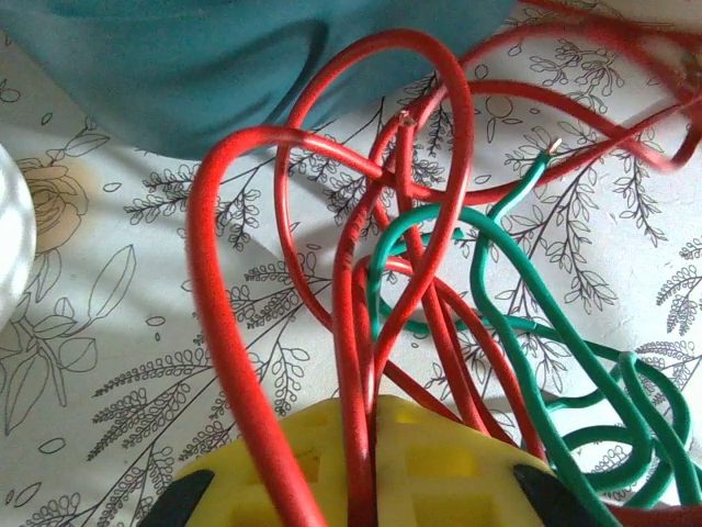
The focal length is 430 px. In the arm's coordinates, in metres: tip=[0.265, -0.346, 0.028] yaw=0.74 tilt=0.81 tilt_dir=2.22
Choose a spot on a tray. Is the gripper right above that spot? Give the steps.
Tray: pixel (9, 242)
Spot straight below the gripper: (362, 420)
Gap right in the picture ≈ -0.077 m
Gap up in the picture ≈ 0.037 m
Picture right, in the arm's axes = (cos(yaw), sin(yaw)) = (cos(0.74), sin(0.74)) = (0.738, 0.674)
Picture up, in the arm's axes = (-sin(yaw), cos(yaw)) = (-0.674, 0.738)
Move = gap right × picture right + gap up × picture up = -0.077 × (0.738, 0.674) + 0.037 × (-0.674, 0.738) = (-0.082, -0.025) m
Goal = tip + move = (0.265, -0.346) + (-0.082, -0.025) = (0.183, -0.371) m
Distance to move = √((-0.082)² + (-0.025)²) = 0.086 m
Lined up (within 0.02 m)? 0.086 ≥ 0.02, so no
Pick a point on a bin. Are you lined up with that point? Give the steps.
Bin: pixel (274, 55)
Spot straight below the gripper: (362, 420)
Gap right in the picture ≈ -0.021 m
Gap up in the picture ≈ 0.071 m
Picture right, in the arm's axes = (cos(yaw), sin(yaw)) = (cos(0.74), sin(0.74)) = (0.738, 0.674)
Picture up, in the arm's axes = (-sin(yaw), cos(yaw)) = (-0.674, 0.738)
Move = gap right × picture right + gap up × picture up = -0.021 × (0.738, 0.674) + 0.071 × (-0.674, 0.738) = (-0.063, 0.038) m
Goal = tip + move = (0.265, -0.346) + (-0.063, 0.038) = (0.202, -0.308) m
Distance to move = √((-0.063)² + 0.038²) = 0.074 m
Lined up (within 0.02 m)? 0.074 ≥ 0.02, so no
